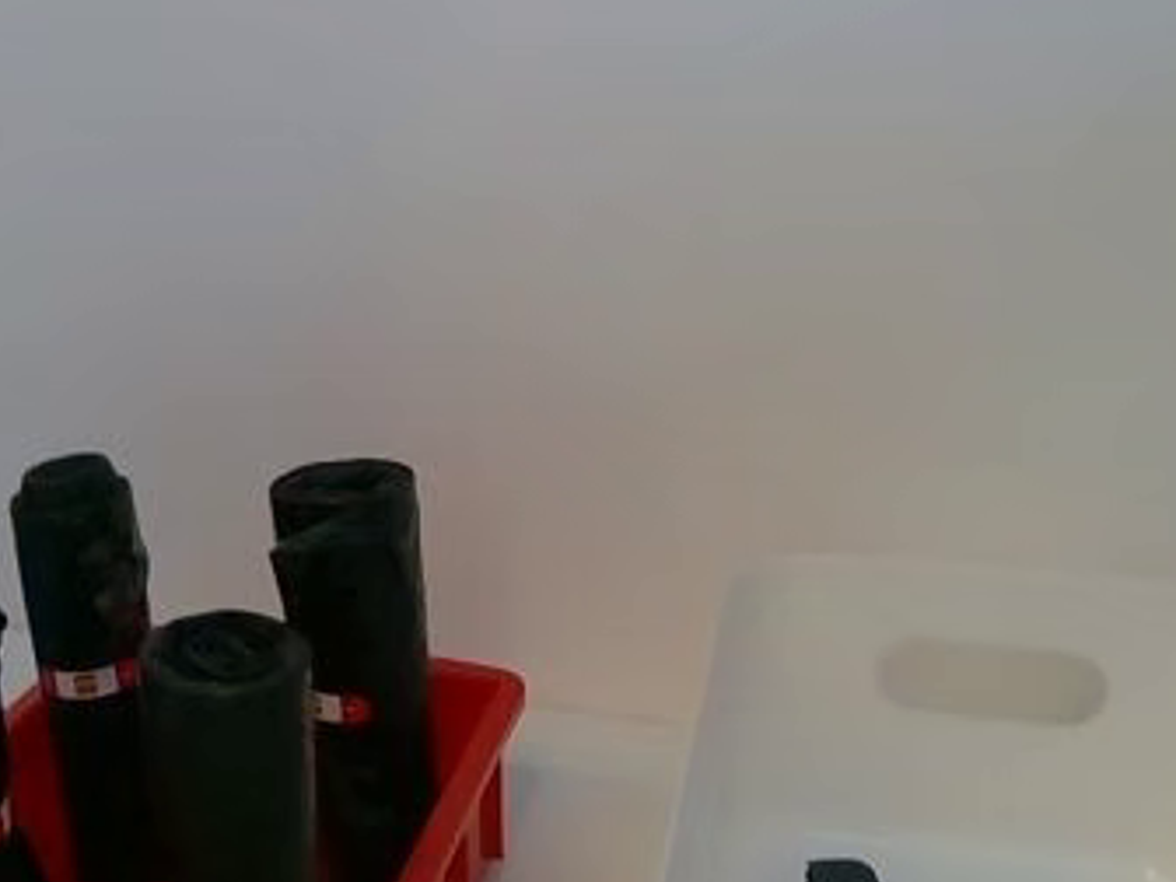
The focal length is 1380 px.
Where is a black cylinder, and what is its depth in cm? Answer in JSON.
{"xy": [222, 673], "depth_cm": 33.4}
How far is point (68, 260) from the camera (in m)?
0.614
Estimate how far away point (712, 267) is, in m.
0.534
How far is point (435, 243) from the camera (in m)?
0.562
